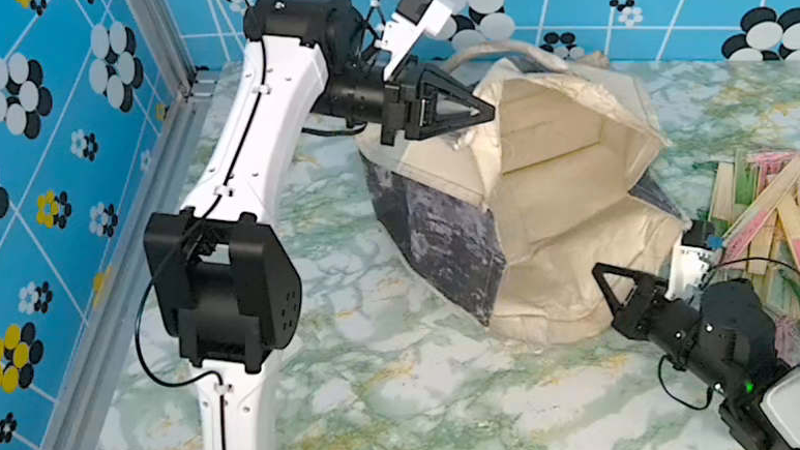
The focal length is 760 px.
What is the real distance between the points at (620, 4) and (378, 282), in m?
0.554
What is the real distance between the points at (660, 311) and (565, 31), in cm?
54.8
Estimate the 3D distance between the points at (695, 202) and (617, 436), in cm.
35.3
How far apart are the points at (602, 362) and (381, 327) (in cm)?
27.9
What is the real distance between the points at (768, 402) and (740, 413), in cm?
4.4
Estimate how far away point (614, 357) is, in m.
0.928
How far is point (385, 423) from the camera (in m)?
0.878
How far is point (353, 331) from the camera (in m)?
0.956
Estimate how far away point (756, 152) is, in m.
1.099
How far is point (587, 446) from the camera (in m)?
0.866
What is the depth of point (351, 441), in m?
0.868
